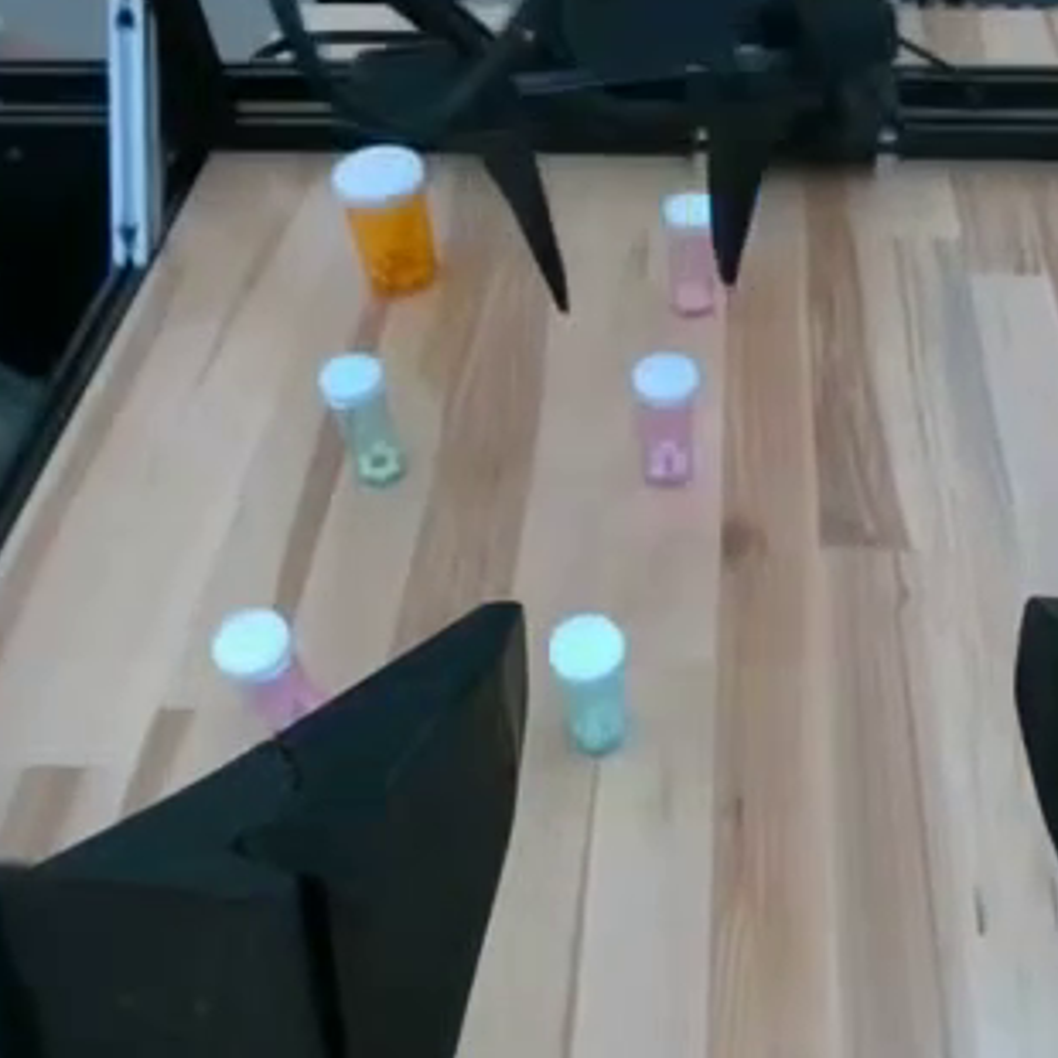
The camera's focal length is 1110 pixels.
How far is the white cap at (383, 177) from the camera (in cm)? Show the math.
Real size ≈ 4.5 cm
Endpoints: (332, 177), (421, 177)
Size in pixels = 421 - 332 = 89 px
Distance from the camera = focal length * real size / size in pixels = 1110 * 4.5 / 89 = 56.1 cm
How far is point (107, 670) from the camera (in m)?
0.449
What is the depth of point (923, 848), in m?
0.399
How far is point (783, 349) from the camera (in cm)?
56.6
